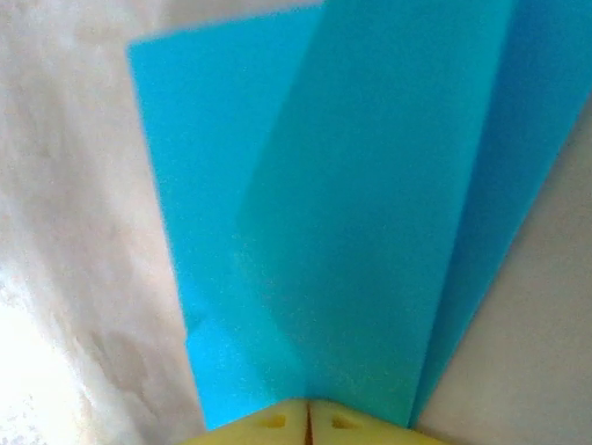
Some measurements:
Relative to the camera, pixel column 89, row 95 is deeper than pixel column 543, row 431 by 65 mm.
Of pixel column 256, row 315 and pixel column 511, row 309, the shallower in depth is pixel column 511, row 309.
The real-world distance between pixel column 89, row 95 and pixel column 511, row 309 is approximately 116 mm.
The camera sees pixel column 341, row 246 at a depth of 75 mm.
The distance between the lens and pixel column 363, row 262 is 73 mm.
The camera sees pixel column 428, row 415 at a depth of 73 mm.
